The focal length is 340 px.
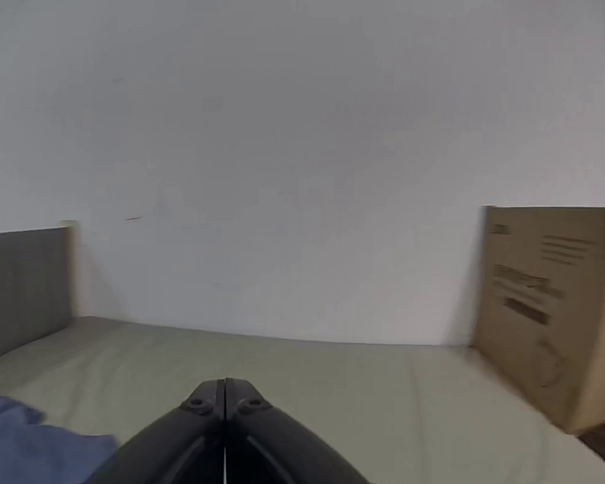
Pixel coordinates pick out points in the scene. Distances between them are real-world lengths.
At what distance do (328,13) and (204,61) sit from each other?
0.485 metres

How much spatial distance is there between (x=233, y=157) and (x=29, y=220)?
3.033 feet

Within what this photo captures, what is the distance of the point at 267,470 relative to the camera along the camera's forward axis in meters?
0.068

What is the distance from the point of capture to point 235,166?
42.82 inches

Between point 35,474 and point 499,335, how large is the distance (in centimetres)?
123.3

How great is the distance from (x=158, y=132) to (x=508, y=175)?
1280 mm

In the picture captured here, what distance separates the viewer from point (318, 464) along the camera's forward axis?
65 millimetres

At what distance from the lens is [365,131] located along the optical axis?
1087 mm

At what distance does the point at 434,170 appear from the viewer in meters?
1.104

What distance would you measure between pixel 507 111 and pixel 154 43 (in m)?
1.340

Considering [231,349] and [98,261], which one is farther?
[98,261]

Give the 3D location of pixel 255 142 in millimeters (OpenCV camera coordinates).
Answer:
(-148, -331, 1082)

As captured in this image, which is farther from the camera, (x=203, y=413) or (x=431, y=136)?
(x=431, y=136)

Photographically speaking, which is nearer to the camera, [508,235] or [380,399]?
[380,399]

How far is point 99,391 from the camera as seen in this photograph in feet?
2.023

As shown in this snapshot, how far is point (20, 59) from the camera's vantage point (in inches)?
39.54

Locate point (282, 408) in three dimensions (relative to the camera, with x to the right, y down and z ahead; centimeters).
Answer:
(-3.2, 36.6, 68.8)

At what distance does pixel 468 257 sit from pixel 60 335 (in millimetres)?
1427

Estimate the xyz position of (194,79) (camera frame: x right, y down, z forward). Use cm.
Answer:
(-35.5, -57.7, 105.4)

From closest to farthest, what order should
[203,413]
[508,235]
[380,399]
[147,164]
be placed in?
[203,413] < [380,399] < [508,235] < [147,164]

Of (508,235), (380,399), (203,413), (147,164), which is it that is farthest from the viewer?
(147,164)

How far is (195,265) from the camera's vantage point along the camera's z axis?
1116 mm

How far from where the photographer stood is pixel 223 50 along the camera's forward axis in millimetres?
1046
